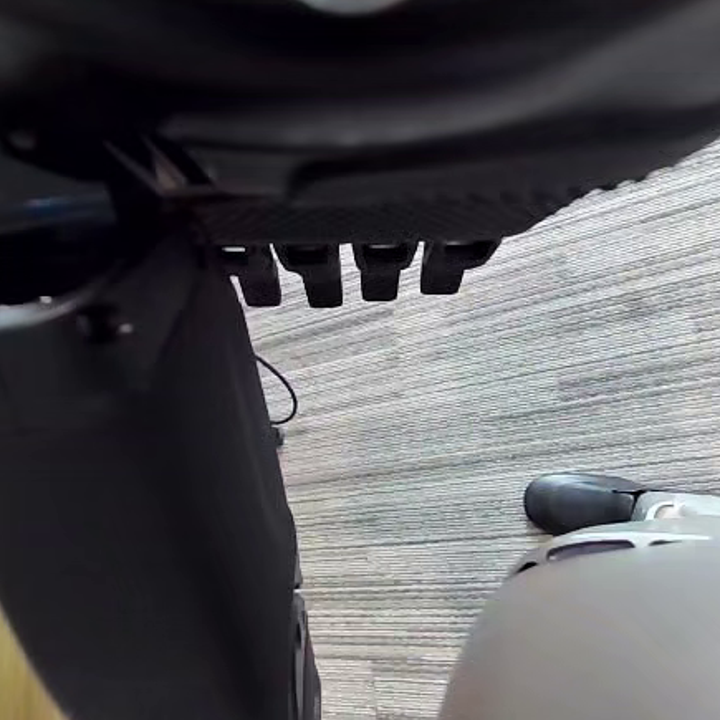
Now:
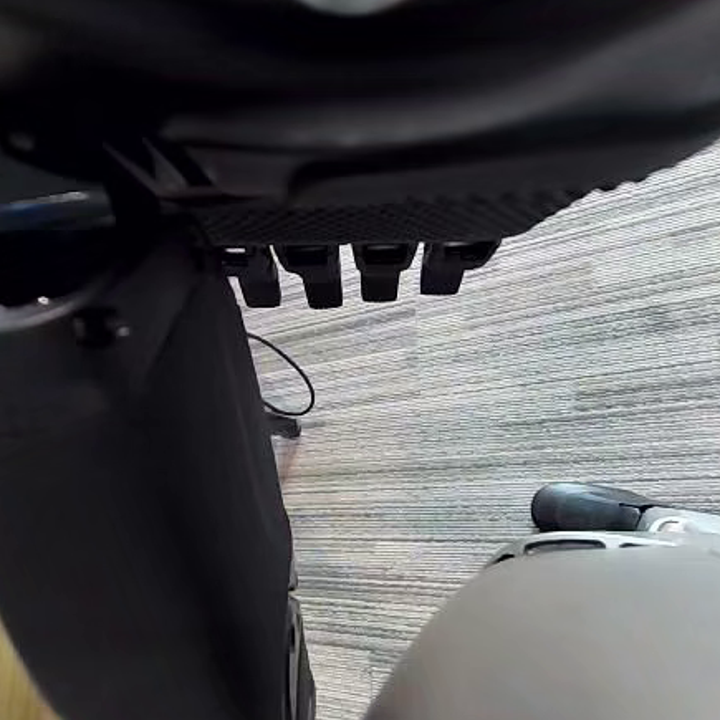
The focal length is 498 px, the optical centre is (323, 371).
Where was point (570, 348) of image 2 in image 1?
[550, 339]
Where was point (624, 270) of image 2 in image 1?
[598, 259]
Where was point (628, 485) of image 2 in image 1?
[617, 472]
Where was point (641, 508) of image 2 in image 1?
[634, 494]
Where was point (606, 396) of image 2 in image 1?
[589, 384]
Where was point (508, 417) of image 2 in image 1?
[494, 412]
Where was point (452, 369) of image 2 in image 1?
[434, 368]
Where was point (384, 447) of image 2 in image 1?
[371, 451]
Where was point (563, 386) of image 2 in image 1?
[546, 377]
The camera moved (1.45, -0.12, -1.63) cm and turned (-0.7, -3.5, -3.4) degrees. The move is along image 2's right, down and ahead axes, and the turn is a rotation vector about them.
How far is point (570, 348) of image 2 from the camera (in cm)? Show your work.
In image 1: (550, 339)
Lens distortion: small
Without the rotation = (550, 339) rotated by (0.7, 3.5, 3.4) degrees = (590, 347)
Parallax in x = 590 - 570 = 20 px
Pixels from centre = 590 - 323 = 267 px
Depth = (focal length * move right - pixels from centre * move ahead) / parallax = (498 * 1.45 - 267 * (-1.63)) / 20 = (722.1 - (-435.21)) / 20 = 1157.31 / 20 = 57.9 cm
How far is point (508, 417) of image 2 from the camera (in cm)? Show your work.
In image 1: (494, 412)
Lens distortion: small
Without the rotation = (494, 412) rotated by (0.7, 3.5, 3.4) degrees = (526, 418)
Parallax in x = 526 - 508 = 18 px
Pixels from centre = 526 - 323 = 203 px
Depth = (focal length * move right - pixels from centre * move ahead) / parallax = (498 * 1.45 - 203 * (-1.63)) / 18 = (722.1 - (-330.89)) / 18 = 1052.99 / 18 = 58.5 cm
